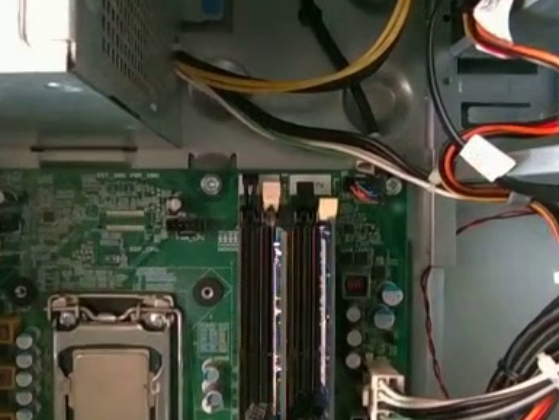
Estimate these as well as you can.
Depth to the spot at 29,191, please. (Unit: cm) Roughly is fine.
23 centimeters, roughly.

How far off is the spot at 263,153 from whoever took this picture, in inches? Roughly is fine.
Around 9 inches.

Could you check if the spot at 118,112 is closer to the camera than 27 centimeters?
Yes.

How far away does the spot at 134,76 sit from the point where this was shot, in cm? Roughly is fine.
The camera is 14 centimeters from the spot at 134,76.

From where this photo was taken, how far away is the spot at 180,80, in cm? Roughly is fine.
23 centimeters.

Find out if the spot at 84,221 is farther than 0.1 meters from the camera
Yes.

